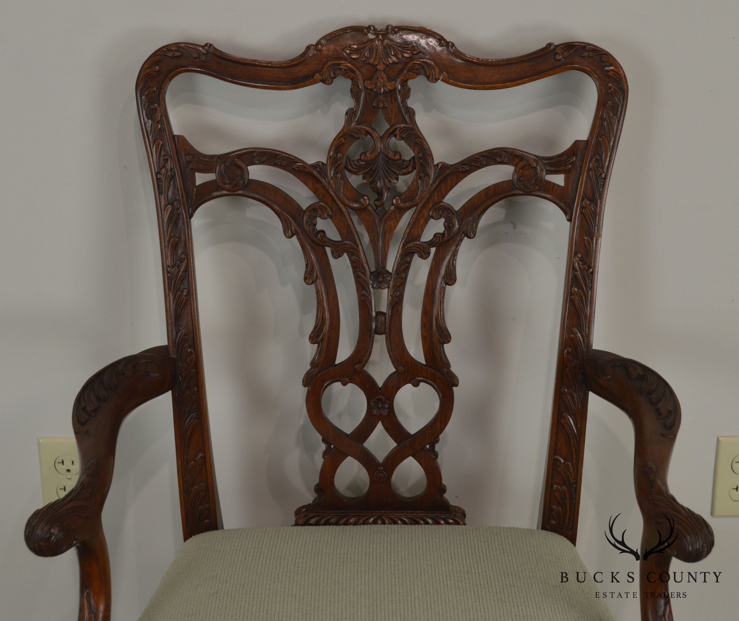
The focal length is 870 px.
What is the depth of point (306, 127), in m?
1.130
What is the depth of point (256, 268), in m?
1.172
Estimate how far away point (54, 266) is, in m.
1.173
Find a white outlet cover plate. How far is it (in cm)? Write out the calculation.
Pixel: (49, 467)
Endpoints: (50, 501), (57, 438)
Size in the image = sqrt((57 - 50)**2 + (501 - 438)**2) = 63 px
Real size ~ 9.1 cm
Distance = focal length * real size / size in the image = 870 * 9.1 / 63 = 125.7 cm
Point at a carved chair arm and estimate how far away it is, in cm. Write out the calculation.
Pixel: (98, 470)
Endpoints: (80, 620), (129, 356)
Size in the image = sqrt((129 - 80)**2 + (620 - 356)**2) = 269 px
Real size ~ 27.7 cm
Distance = focal length * real size / size in the image = 870 * 27.7 / 269 = 89.6 cm
